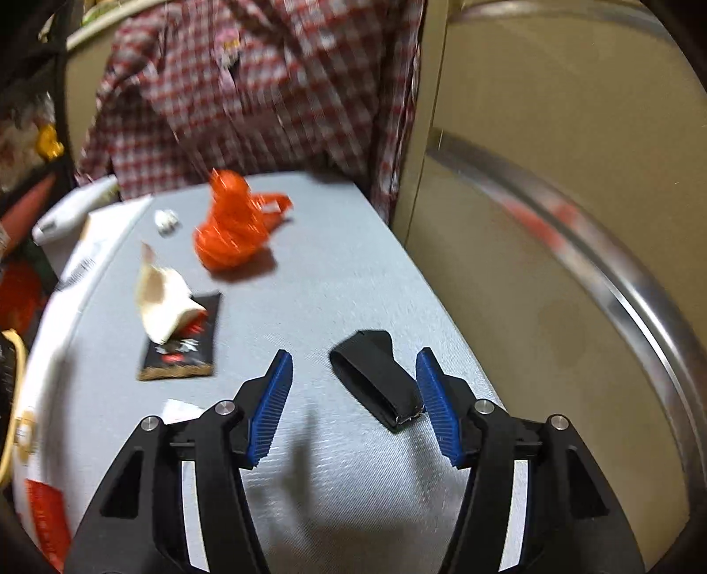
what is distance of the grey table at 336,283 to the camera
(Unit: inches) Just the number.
10.3

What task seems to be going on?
The gripper seems to be reaching for a folded black strip to pick it up.

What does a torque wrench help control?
How tightly a fastener is turned

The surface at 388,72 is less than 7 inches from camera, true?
nope

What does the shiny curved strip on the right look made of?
Metal

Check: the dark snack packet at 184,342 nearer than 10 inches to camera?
yep

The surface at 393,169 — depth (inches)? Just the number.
14.7

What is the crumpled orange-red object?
A plastic bag

